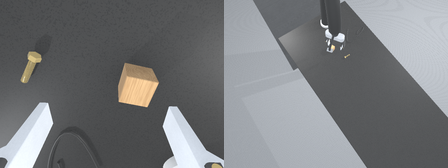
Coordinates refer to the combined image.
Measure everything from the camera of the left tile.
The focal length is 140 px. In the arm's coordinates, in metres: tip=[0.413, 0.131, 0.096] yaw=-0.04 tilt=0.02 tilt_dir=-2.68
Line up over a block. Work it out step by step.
Block: at (137, 85)
Where the gripper would land: (111, 69)
Gap right in the image ≈ 0.027 m
Gap up in the image ≈ -0.001 m
Image right, in the arm's axes = (cos(yaw), sin(yaw)) = (cos(-0.04), sin(-0.04)) = (0.999, -0.040)
Image up, in the arm's axes = (-sin(yaw), cos(yaw)) = (0.040, 0.999)
Move = gap right × image right + gap up × image up = 0.027 × (0.999, -0.040) + (-0.001) × (0.040, 0.999) = (0.027, -0.002) m
Goal = tip + move = (0.413, 0.131) + (0.027, -0.002) = (0.440, 0.129) m
Distance to move = √(0.027² + (-0.002)²) = 0.027 m
Already lined up (within 0.02 m)? 0.027 ≥ 0.02, so no
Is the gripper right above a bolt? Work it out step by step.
Bolt: at (30, 65)
Where the gripper would land: (111, 69)
Gap right in the image ≈ -0.089 m
Gap up in the image ≈ 0.003 m
Image right, in the arm's axes = (cos(yaw), sin(yaw)) = (cos(-0.04), sin(-0.04)) = (0.999, -0.040)
Image up, in the arm's axes = (-sin(yaw), cos(yaw)) = (0.040, 0.999)
Move = gap right × image right + gap up × image up = -0.089 × (0.999, -0.040) + 0.003 × (0.040, 0.999) = (-0.089, 0.007) m
Goal = tip + move = (0.413, 0.131) + (-0.089, 0.007) = (0.324, 0.138) m
Distance to move = √((-0.089)² + 0.007²) = 0.089 m
Lined up (within 0.02 m)? 0.089 ≥ 0.02, so no
